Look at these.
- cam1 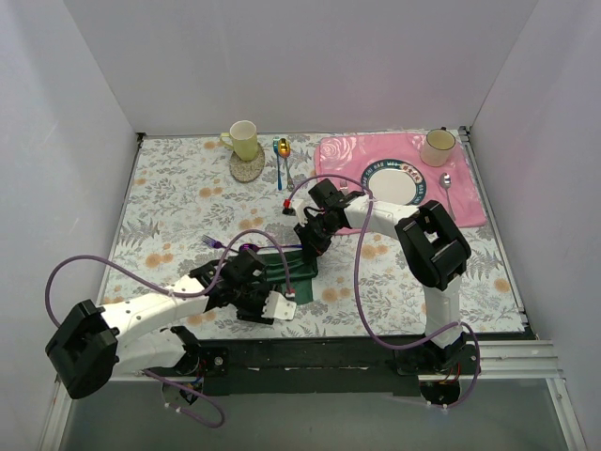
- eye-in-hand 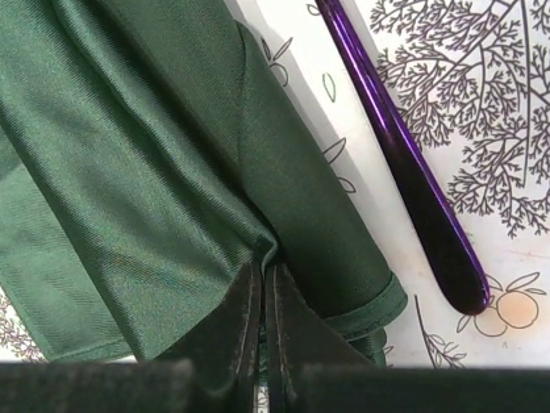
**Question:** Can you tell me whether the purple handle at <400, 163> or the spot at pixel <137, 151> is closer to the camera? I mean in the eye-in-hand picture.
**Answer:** The purple handle at <400, 163>

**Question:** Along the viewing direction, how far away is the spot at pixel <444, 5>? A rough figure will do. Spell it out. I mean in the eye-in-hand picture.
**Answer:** Five inches

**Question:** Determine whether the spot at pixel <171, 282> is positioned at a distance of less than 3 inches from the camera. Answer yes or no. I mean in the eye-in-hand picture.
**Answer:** No

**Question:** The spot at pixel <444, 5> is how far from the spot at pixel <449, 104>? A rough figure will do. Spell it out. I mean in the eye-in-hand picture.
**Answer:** One inch

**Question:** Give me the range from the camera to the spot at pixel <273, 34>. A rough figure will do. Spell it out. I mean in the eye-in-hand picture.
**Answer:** Five inches

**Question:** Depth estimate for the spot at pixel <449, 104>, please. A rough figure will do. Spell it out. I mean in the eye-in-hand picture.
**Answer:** Five inches

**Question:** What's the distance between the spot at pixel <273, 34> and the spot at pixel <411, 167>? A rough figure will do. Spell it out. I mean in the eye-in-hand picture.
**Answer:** Two inches

